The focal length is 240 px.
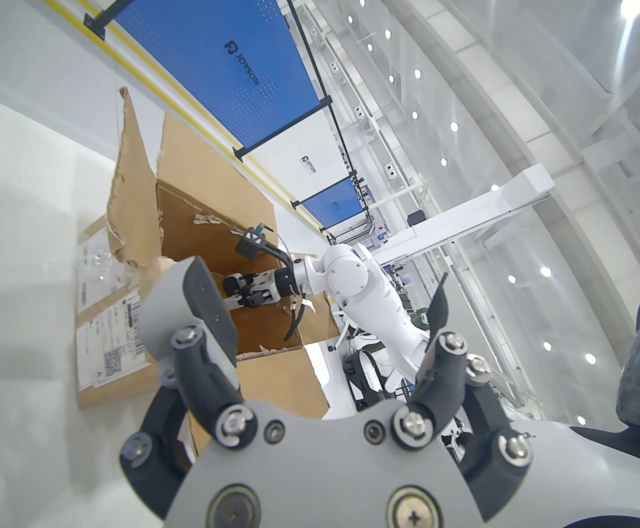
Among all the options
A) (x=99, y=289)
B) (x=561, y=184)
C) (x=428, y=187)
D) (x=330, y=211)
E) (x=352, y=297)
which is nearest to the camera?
(x=99, y=289)

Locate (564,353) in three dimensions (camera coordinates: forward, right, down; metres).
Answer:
(5.855, 6.289, 2.379)

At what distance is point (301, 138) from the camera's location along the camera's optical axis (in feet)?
8.703

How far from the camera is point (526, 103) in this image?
5.527 metres

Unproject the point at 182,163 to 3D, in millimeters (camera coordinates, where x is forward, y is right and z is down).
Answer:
(336, -209, -145)

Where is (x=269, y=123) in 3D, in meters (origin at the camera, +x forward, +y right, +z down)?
(2.345, -0.570, -1.413)

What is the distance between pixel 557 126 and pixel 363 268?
8.018 metres

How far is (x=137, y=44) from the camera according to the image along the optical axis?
1442mm

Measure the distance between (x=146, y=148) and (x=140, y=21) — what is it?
841 millimetres

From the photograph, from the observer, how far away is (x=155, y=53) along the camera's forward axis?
4.997 ft

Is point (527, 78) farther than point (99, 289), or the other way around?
point (527, 78)

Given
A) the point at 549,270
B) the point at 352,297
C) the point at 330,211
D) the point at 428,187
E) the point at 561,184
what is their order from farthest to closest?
1. the point at 428,187
2. the point at 549,270
3. the point at 561,184
4. the point at 330,211
5. the point at 352,297

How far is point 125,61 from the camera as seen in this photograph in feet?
4.597

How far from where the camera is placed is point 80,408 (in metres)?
0.250

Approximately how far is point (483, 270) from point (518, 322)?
168.3 centimetres

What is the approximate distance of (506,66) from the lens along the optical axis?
18.135ft

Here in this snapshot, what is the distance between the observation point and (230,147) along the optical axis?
2440 millimetres

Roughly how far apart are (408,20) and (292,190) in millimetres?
6800

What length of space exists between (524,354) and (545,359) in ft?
1.818

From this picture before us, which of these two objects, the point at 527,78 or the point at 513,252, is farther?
the point at 513,252

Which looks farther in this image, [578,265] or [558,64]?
[578,265]

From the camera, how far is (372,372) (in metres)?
2.911

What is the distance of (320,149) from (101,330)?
3.040 metres
